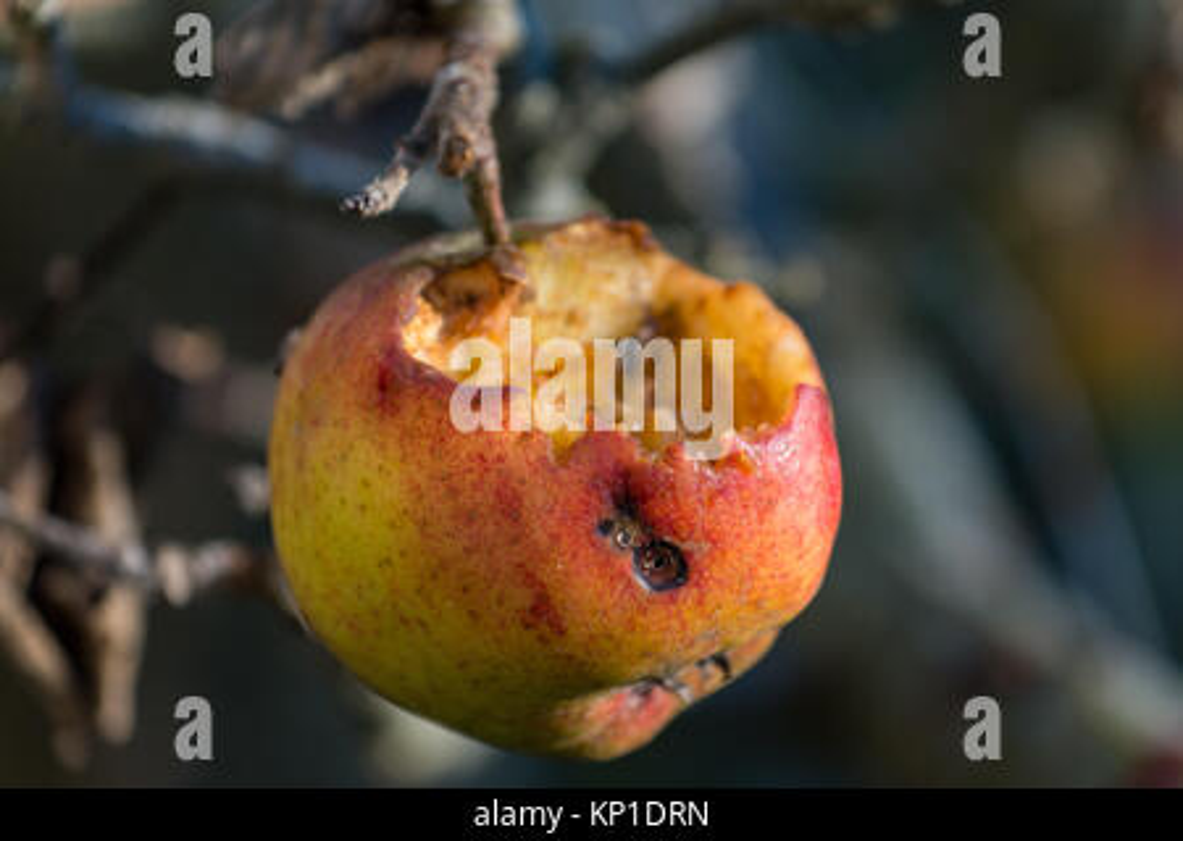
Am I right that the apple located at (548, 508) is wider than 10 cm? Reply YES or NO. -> NO
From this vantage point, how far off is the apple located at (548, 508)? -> approx. 24.4 cm
